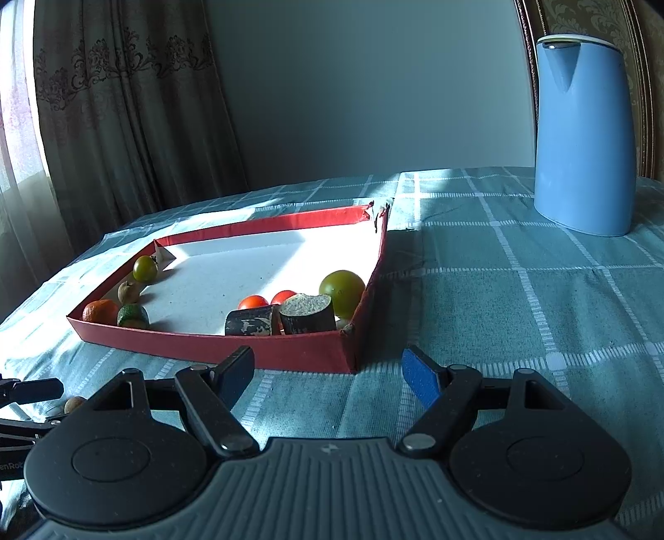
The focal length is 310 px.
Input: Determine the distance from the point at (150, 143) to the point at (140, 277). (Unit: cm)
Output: 89.7 cm
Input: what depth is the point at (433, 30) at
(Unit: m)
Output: 0.728 m
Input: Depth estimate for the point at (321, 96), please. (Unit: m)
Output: 1.037 m
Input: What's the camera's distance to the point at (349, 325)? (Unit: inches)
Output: 6.6 in
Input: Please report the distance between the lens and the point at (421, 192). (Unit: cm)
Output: 44.4 cm
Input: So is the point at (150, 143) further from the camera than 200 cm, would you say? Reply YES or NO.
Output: NO
